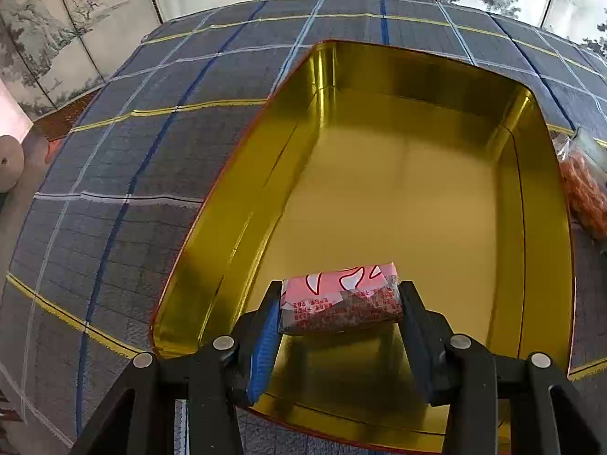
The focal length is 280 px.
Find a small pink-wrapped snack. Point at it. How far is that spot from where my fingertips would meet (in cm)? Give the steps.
Where the fingertips would meet: pixel (342, 289), depth ≈ 13.1 cm
Small pink-wrapped snack: pixel (334, 300), depth ≈ 10.8 cm
Forward = object depth − fingertip depth = 10.8 − 13.1 = -2.3 cm
Right of the fingertips ≈ -0.3 cm
Down from the fingertips ≈ -0.1 cm
Distance = √(forward² + right² + down²) = √((-2.3)² + (-0.3)² + (-0.1)²) = 2.3 cm
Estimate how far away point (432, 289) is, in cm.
14.8
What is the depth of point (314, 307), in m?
0.107
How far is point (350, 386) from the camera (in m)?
0.123
